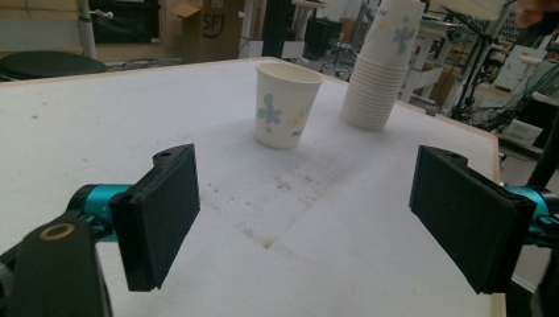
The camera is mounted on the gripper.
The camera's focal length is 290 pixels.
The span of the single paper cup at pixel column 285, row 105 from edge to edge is 5.9 cm.
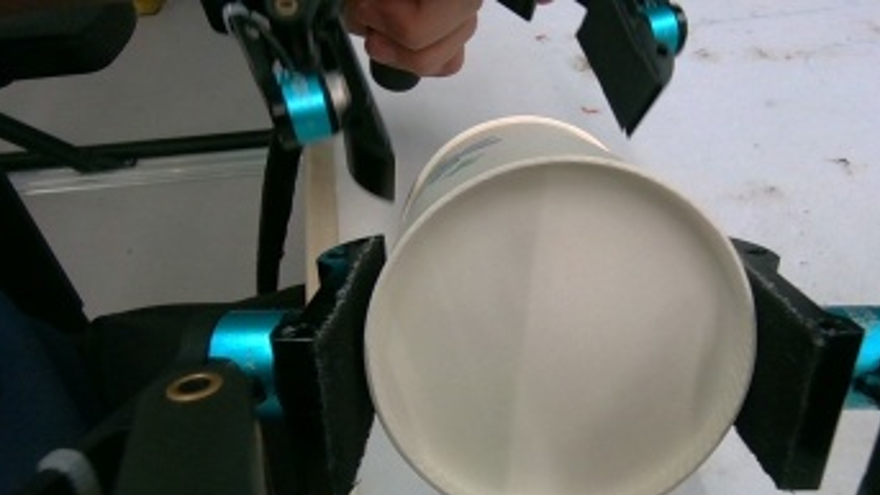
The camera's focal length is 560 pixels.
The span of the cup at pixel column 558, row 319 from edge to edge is 5.8 cm.
